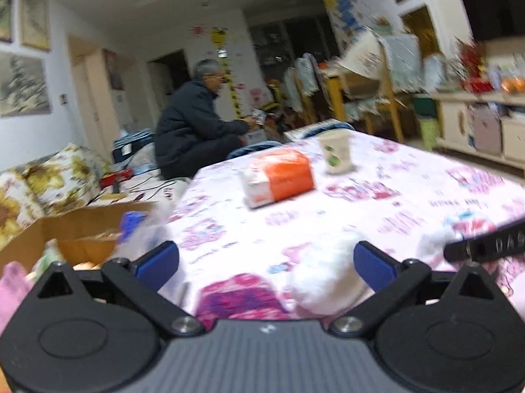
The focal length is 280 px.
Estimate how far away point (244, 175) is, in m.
0.443
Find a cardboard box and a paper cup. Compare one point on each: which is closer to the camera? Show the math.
Cardboard box: at (75, 229), depth: about 26.5 cm
Paper cup: at (334, 142), depth: about 48.6 cm
Depths: 26.5 < 48.6
Closer to the camera: cardboard box
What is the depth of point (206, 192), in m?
0.613
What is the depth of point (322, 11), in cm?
415.3
